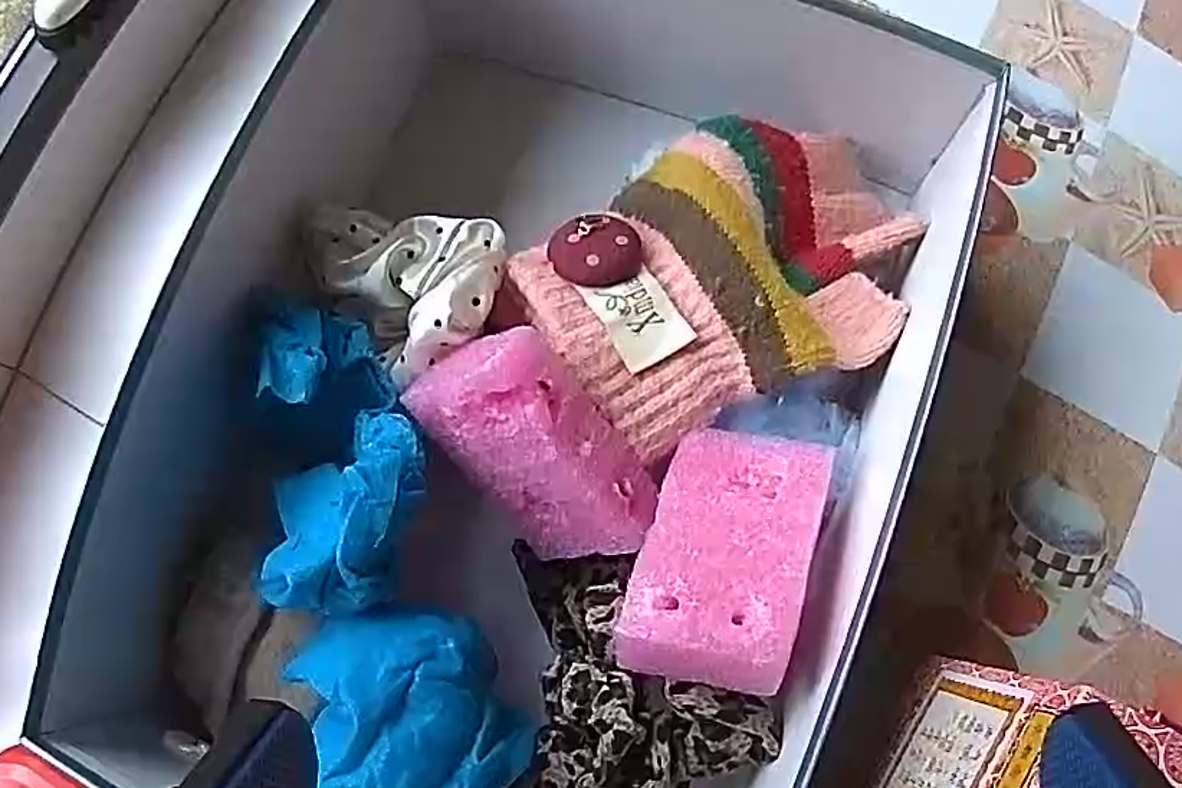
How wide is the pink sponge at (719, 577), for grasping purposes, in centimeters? 4.2 cm
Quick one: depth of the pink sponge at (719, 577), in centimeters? 21.7 cm
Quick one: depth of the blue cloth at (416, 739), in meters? 0.219 m
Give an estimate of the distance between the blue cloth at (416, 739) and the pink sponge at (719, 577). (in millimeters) 91 mm
